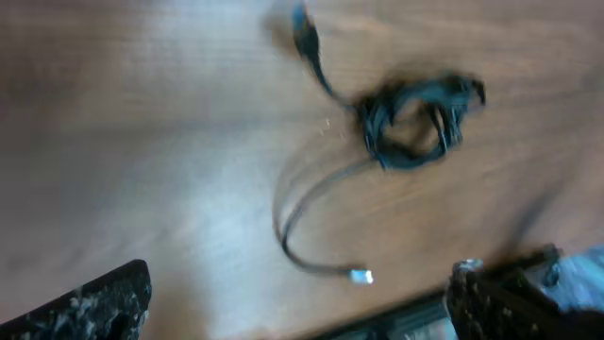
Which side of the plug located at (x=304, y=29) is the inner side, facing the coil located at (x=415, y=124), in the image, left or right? Right
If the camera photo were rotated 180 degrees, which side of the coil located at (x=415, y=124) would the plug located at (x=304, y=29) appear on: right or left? Right
